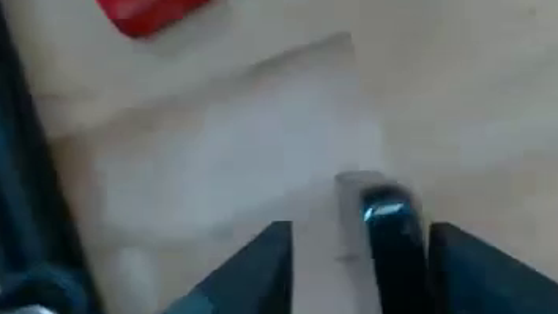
Is the surface at (530,306) less than 10 centimeters from the camera? Yes or no?
Yes.

Measure the surface at (189,120) to the surface at (200,153), straight line. Report lengths in cm. Round it.
1 centimeter.

For this image, determine the depth of the surface at (319,305). Report lengths in cm. Round it.
17 centimeters.

What's the camera depth reading for the surface at (546,262)? Report lengths in cm. Round it.
15 centimeters.

Tell me how far into the scene the surface at (51,32) sits, measured from the camera. Report lengths in cm. Round it.
17 centimeters.

i need the depth for the surface at (189,120)
Report lengths in cm. Round it.
17 centimeters.

How far is the surface at (319,305) located from the surface at (530,306)? Report lengths in cm. Round it.
11 centimeters.

What's the 3D distance the surface at (546,262) to the surface at (40,70)? Report lengths in cm. Round it.
18 centimeters.

